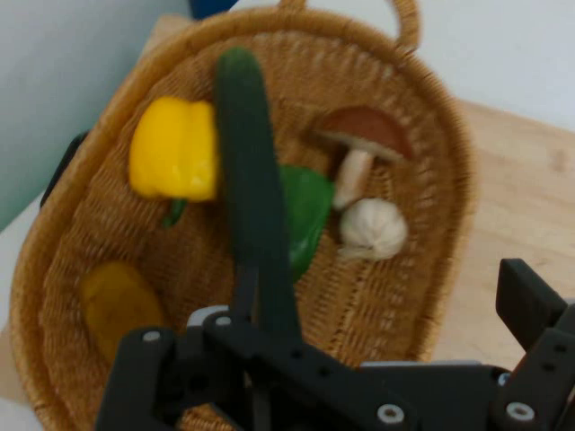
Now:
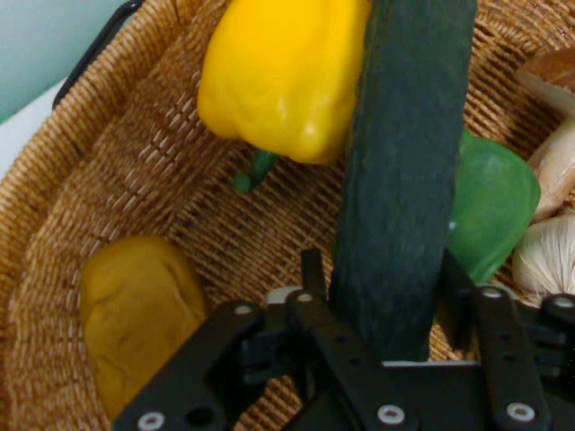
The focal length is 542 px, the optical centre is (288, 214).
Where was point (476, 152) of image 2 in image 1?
[289, 173]
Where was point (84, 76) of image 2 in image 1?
[60, 180]
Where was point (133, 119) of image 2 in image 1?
[93, 199]
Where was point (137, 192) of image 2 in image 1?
[104, 244]
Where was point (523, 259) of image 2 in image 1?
[341, 230]
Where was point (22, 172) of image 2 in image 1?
[36, 235]
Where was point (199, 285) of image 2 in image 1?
[149, 283]
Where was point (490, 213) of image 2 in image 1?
[302, 203]
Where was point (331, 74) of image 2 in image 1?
[200, 148]
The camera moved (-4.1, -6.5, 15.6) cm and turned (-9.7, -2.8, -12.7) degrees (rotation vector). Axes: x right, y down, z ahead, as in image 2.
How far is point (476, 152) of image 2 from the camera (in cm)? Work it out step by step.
Same point in image 1: (289, 173)
Lens distortion: small
With the camera's turn undone = (289, 173) rotated by (9.7, 2.8, 12.7) degrees = (335, 83)
Parallax in x = 335 - 476 = -141 px
Pixels from centre = 335 - 288 = 47 px
Depth = (focal length * move right - pixels from centre * move ahead) / parallax = (542 * (-4.1) - 47 * 15.6) / (-141) = (-2222.2 - 733.2) / (-141) = -2955.4 / (-141) = 21.0 cm
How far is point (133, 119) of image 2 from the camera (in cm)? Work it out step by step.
Same point in image 1: (93, 199)
Lens distortion: small
With the camera's turn undone = (93, 199) rotated by (9.7, 2.8, 12.7) degrees = (136, 67)
Parallax in y = 67 - 119 = -52 px
Pixels from centre = 67 - 214 = -147 px
Depth = (focal length * move down - pixels from centre * move ahead) / parallax = (542 * (-6.5) - (-147) * 15.6) / (-52) = (-3523 - (-2293.2)) / (-52) = -1229.8 / (-52) = 23.6 cm
